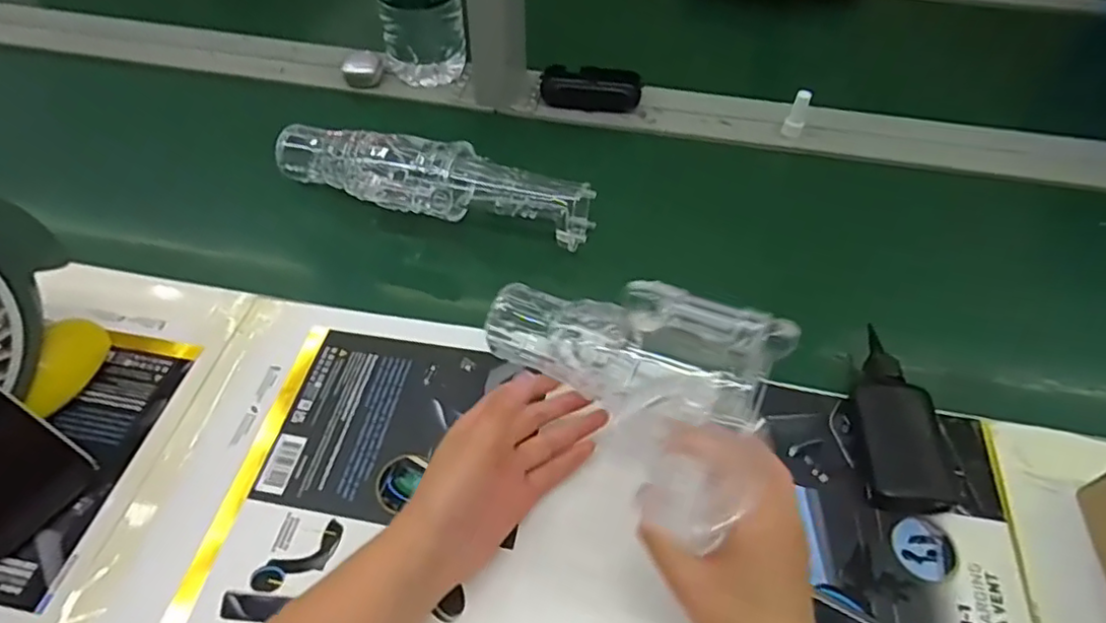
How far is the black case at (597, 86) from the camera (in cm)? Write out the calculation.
Edge pixels: (539, 86), (641, 92)
Actual span ≈ 11.5 cm
Apparent span = sqrt((641 - 539)^2 + (92 - 86)^2) = 102 px
Focal length ≈ 630 px
Depth = focal length * actual span / apparent span = 630 * 11.5 / 102 = 71.0 cm
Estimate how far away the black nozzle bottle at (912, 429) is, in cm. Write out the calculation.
Edge pixels: (867, 324), (920, 512)
Actual span ≈ 14.4 cm
Apparent span = sqrt((920 - 867)^2 + (512 - 324)^2) = 195 px
Depth = focal length * actual span / apparent span = 630 * 14.4 / 195 = 46.5 cm
